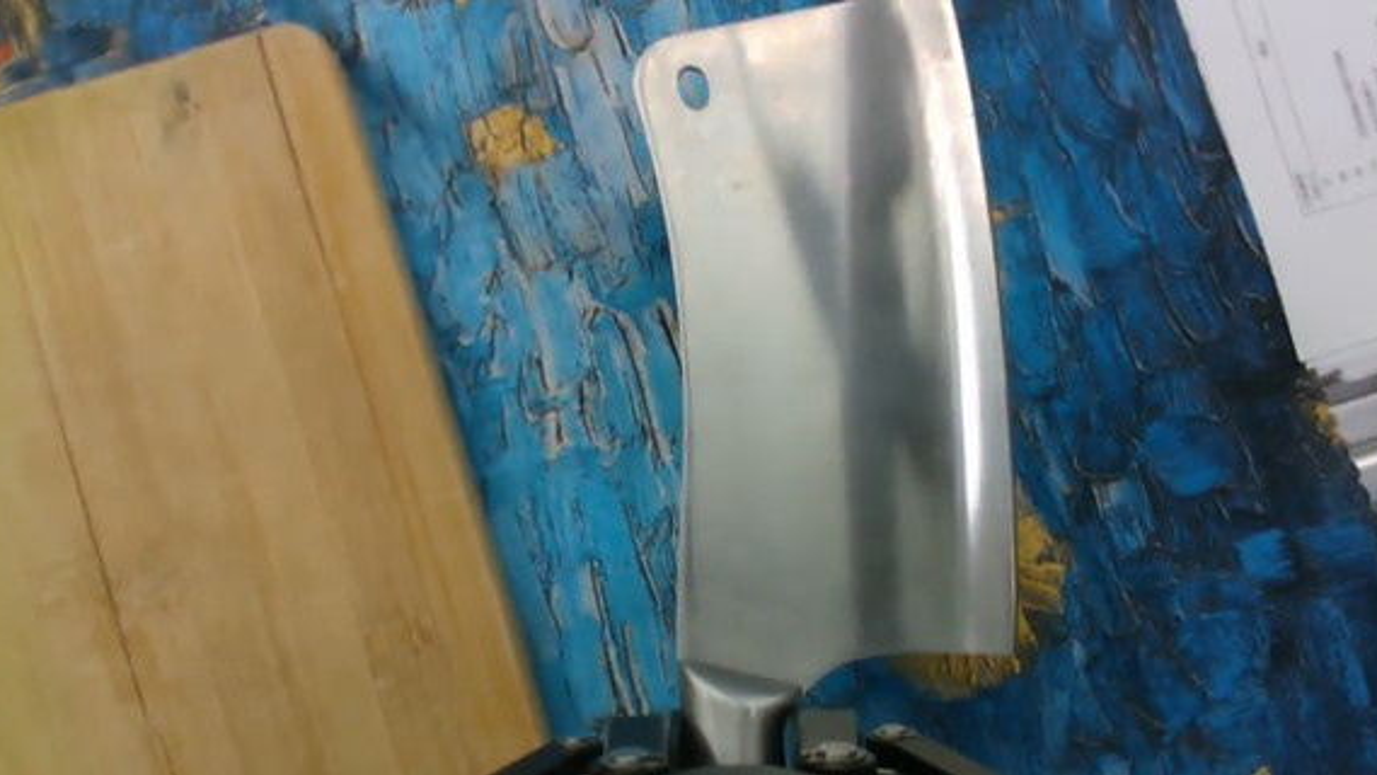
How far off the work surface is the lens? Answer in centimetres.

about 31.8 cm

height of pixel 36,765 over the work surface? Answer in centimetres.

about 1.5 cm

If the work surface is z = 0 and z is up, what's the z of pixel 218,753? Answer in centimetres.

about 1.5 cm

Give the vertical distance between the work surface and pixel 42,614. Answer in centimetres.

about 1.5 cm

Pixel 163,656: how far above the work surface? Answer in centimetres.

about 1.5 cm

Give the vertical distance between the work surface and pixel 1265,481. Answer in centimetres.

about 0.0 cm

